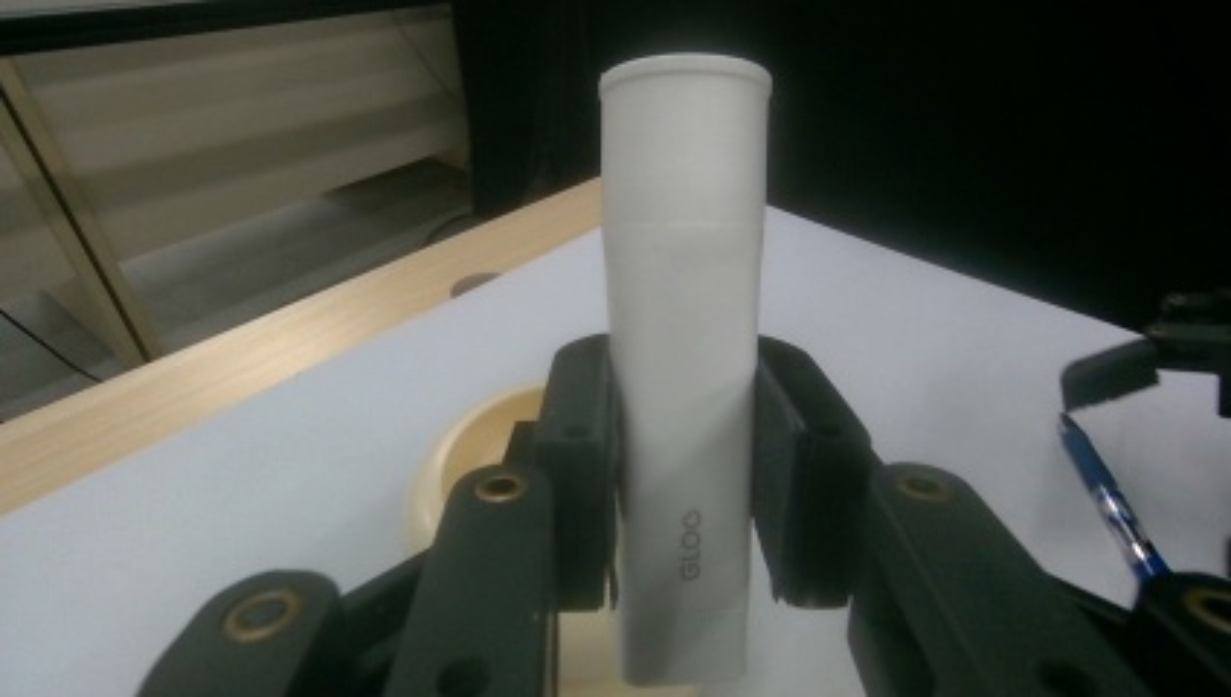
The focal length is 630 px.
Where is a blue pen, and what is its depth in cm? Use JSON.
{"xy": [1107, 500], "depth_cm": 30.9}
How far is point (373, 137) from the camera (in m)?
1.60
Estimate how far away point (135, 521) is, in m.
0.28
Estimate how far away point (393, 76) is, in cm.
158.2
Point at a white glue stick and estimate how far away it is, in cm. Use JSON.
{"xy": [683, 393], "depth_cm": 8.8}
